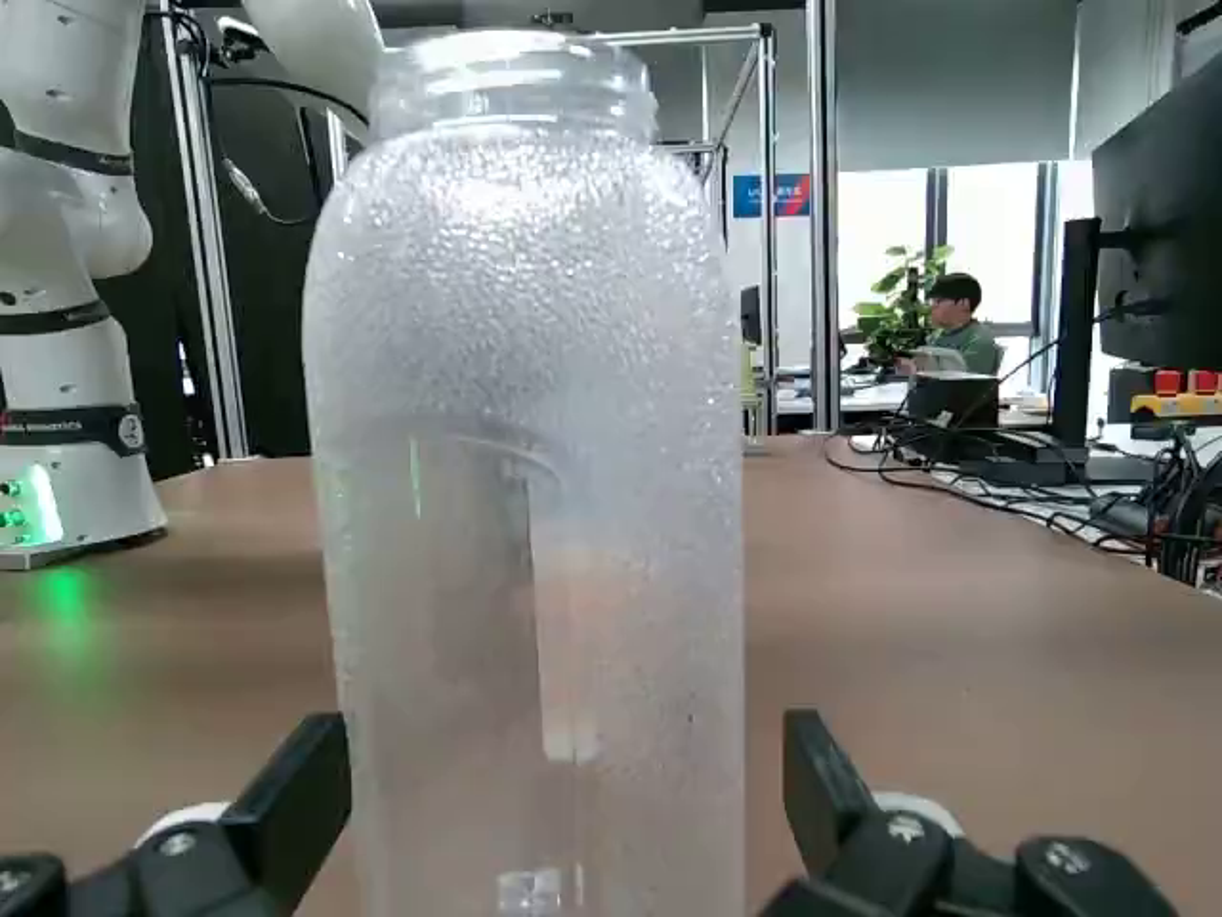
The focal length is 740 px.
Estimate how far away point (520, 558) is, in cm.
13.0
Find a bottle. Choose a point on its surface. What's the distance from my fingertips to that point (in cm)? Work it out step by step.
Where the fingertips would meet: pixel (573, 721), depth ~ 15.6 cm
Bottle: pixel (537, 459), depth ~ 12.7 cm
Ahead = object depth - fingertip depth = 12.7 - 15.6 = -2.9 cm
Right of the fingertips ~ -0.5 cm
Down from the fingertips ~ -5.5 cm
Total distance = sqrt(ahead**2 + right**2 + down**2) = sqrt((-2.9)**2 + (-0.5)**2 + (-5.5)**2) = 6.2 cm
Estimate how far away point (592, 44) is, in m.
0.130
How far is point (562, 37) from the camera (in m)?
0.126
